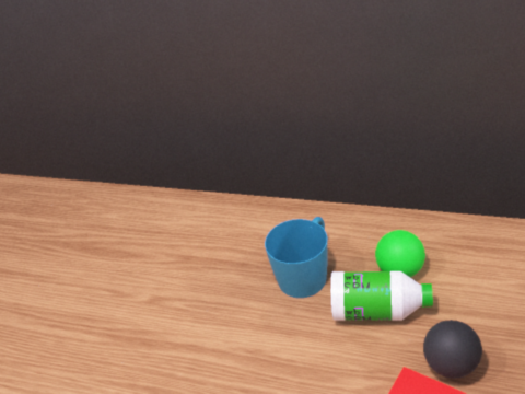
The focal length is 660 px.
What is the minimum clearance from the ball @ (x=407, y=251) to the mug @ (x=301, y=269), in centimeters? 6.4 centimetres
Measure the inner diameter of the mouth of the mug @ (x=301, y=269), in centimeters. 8.2 centimetres
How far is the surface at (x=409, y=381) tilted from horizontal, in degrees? 0 degrees
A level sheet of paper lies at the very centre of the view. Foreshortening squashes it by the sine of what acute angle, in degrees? 40 degrees
